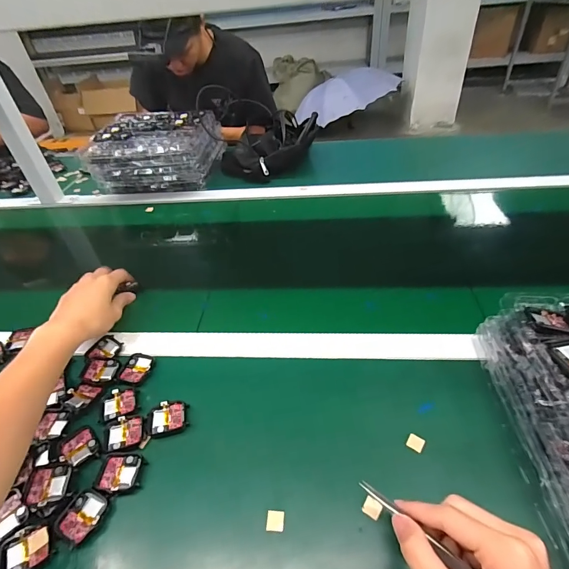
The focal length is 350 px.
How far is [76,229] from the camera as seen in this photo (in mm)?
945

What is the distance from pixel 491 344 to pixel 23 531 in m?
0.519

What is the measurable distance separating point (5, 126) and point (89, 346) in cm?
57.5

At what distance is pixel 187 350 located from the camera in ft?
1.598

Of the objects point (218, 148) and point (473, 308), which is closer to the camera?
point (473, 308)

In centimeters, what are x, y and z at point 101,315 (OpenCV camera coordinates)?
(-25.2, 4.3, 48.8)

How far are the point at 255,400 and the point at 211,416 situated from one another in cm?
5.4

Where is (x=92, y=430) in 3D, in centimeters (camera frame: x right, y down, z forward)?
(-22.1, 16.7, 40.7)

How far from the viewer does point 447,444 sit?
0.368m

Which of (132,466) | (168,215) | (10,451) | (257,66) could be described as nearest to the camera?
(10,451)

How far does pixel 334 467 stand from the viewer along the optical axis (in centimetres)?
36.8

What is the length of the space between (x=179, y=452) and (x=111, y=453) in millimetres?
73

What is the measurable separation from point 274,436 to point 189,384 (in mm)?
128

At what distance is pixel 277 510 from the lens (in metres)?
0.340

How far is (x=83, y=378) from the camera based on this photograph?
1.491 feet

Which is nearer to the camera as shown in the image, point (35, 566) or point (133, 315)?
point (35, 566)

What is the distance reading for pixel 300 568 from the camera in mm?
306

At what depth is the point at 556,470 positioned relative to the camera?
1.011ft

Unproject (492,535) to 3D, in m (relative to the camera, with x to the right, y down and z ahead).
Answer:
(0.143, 0.173, 0.244)

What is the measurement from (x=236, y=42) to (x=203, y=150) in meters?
0.526

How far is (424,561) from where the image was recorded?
25.5 cm

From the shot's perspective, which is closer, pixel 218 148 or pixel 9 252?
pixel 218 148

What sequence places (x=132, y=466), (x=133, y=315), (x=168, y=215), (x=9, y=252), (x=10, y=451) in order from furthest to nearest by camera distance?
(x=9, y=252) → (x=168, y=215) → (x=133, y=315) → (x=132, y=466) → (x=10, y=451)
